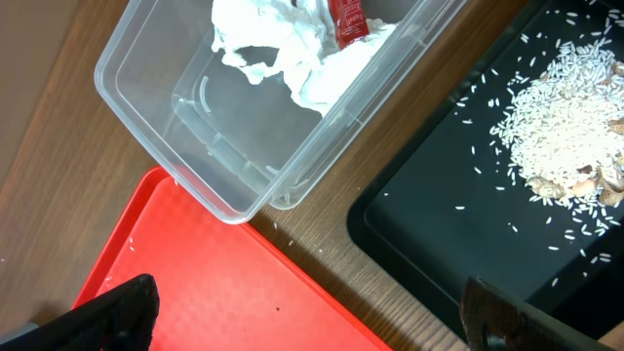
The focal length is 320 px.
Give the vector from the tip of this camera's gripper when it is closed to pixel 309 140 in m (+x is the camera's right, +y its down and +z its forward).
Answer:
(0.000, -0.057, 0.110)

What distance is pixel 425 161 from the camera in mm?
277

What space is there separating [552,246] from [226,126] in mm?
314

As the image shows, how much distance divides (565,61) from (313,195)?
23.2 cm

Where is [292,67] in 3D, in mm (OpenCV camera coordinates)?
(-15, -98, 289)

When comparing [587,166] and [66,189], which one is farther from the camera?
[66,189]

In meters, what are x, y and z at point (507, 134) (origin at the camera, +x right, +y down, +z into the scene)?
(0.162, -0.033, 0.256)

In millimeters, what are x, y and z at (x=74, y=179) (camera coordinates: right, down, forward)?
(-313, 7, 418)

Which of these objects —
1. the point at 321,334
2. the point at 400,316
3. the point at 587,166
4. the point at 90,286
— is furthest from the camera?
the point at 90,286

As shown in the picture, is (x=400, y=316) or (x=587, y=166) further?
(x=400, y=316)

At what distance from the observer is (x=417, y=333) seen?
28.9cm

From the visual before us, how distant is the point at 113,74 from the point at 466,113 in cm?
29.7

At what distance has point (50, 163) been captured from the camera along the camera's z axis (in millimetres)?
432

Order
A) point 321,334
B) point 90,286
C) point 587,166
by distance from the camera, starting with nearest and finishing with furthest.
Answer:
point 587,166, point 321,334, point 90,286

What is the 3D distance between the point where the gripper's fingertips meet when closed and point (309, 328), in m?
0.256

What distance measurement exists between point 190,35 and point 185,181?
0.160 meters

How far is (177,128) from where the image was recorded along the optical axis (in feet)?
1.032

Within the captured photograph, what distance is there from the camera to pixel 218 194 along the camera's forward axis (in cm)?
24.5

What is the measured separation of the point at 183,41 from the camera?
30.5cm

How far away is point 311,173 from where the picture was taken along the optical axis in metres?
0.308

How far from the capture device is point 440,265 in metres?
0.279

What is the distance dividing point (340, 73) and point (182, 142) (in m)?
0.155

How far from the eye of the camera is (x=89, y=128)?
0.405 metres

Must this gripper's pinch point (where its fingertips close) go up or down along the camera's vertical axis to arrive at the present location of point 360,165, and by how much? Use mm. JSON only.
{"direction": "up", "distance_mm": 44}

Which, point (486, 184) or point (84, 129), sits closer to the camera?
point (486, 184)

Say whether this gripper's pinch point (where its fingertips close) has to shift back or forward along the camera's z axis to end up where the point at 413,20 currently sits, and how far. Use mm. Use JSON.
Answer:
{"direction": "forward", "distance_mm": 92}

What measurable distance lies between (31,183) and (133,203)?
0.206 meters
